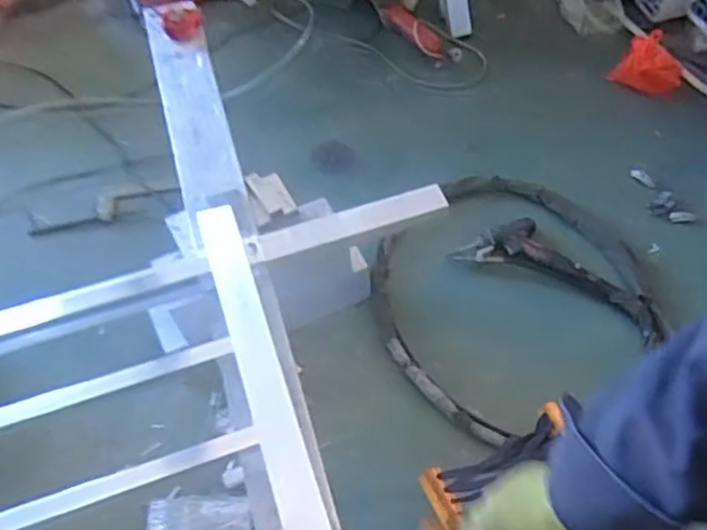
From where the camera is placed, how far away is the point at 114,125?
1779mm

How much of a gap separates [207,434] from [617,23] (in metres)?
1.51

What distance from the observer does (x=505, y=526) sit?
521 millimetres

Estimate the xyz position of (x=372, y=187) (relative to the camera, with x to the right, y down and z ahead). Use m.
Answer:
(0.051, -0.187, 1.710)

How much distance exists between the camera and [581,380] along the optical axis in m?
1.35

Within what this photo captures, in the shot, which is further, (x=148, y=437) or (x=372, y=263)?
(x=372, y=263)

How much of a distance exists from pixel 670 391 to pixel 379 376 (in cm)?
93.6

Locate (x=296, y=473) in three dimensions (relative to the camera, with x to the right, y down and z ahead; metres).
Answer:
(-0.065, 0.244, 0.833)

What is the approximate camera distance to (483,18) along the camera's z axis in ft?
6.37

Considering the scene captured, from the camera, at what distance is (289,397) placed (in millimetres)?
906

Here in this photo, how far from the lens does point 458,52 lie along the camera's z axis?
1.88 m

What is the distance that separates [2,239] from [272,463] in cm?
104.3

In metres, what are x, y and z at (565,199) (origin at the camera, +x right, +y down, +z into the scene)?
(0.491, -0.153, 1.591)

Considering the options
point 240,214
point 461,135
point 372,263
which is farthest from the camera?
point 461,135

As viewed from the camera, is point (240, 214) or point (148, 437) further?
point (148, 437)

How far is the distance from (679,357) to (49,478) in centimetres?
112.2

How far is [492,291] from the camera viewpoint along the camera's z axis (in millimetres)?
1468

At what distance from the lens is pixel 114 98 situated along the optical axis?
1.83 m

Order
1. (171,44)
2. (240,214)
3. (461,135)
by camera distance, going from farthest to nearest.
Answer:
(461,135)
(171,44)
(240,214)

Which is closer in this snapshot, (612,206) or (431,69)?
(612,206)

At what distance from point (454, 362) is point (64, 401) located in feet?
2.42

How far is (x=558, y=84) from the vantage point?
182.6cm

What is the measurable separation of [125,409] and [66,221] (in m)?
0.52
